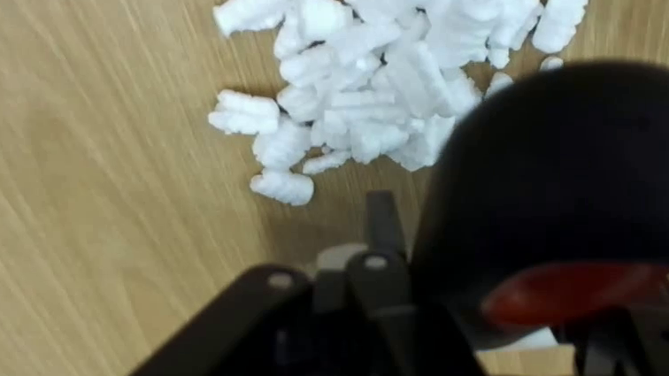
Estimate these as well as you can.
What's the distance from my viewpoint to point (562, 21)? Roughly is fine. around 28 cm
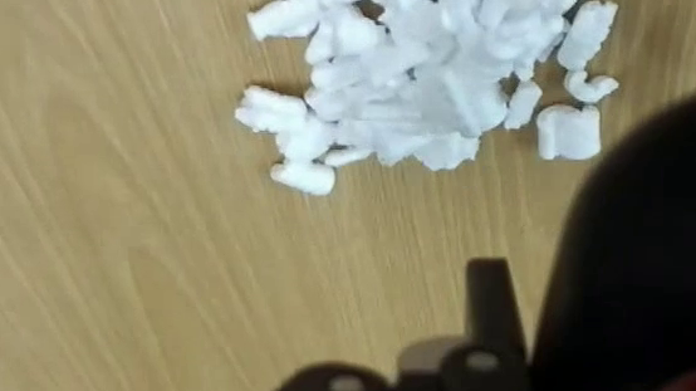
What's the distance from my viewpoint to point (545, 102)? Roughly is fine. around 43 cm
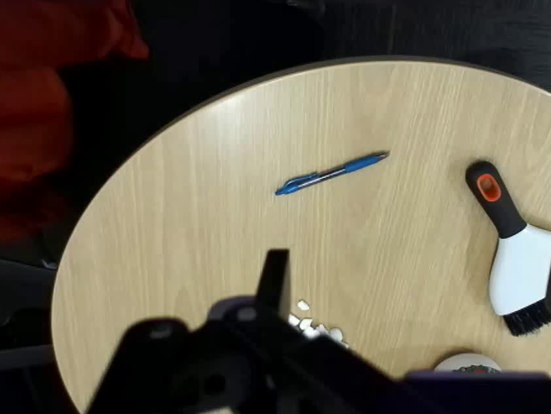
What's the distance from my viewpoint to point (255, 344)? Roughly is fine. around 10 cm
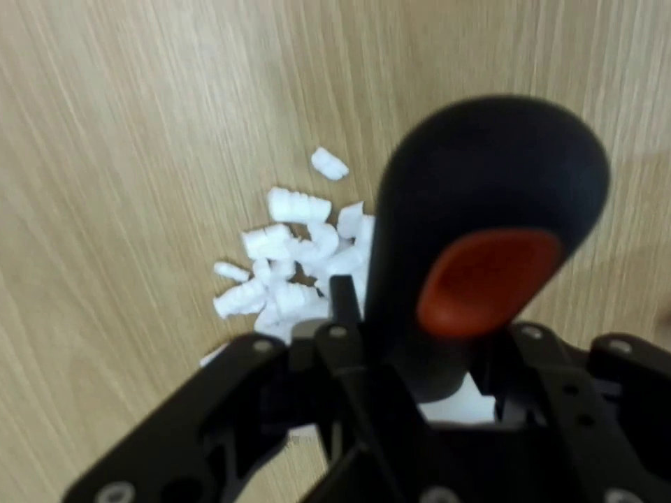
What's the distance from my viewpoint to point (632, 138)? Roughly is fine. around 25 cm
